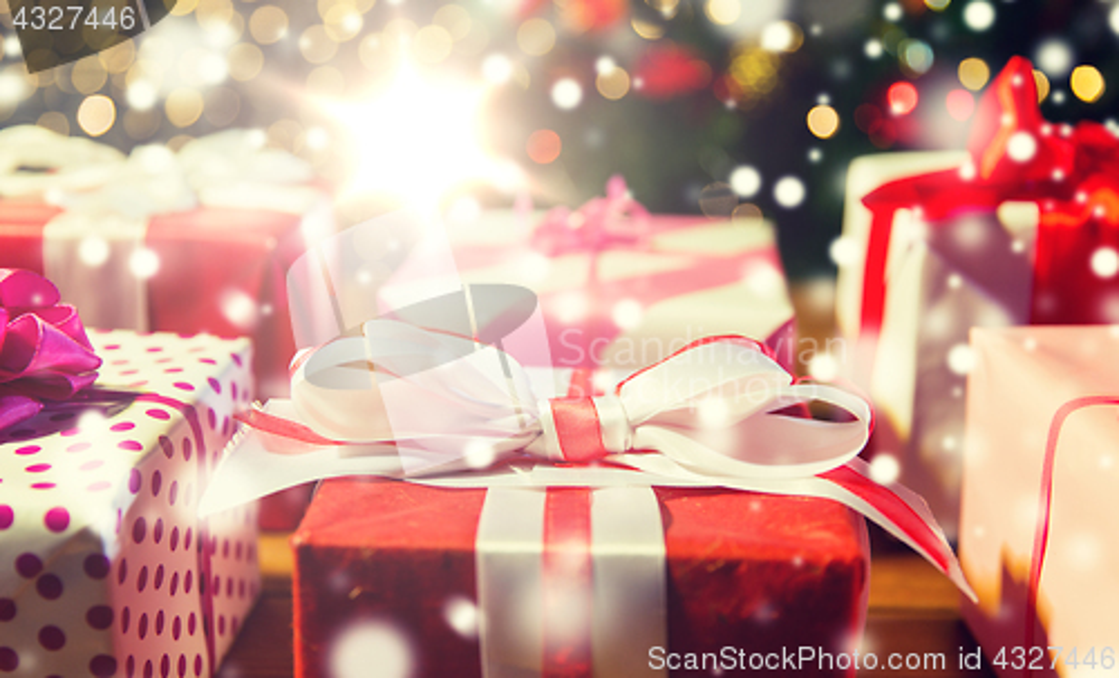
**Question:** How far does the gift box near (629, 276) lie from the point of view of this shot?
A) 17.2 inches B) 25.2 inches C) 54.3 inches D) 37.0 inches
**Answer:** B

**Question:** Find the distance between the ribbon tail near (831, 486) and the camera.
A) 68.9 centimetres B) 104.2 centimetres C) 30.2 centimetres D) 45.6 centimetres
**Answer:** D

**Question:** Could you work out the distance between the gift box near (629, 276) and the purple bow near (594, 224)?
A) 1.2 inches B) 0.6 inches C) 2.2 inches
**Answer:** C

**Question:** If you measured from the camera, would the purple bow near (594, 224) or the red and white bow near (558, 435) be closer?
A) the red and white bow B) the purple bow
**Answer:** A

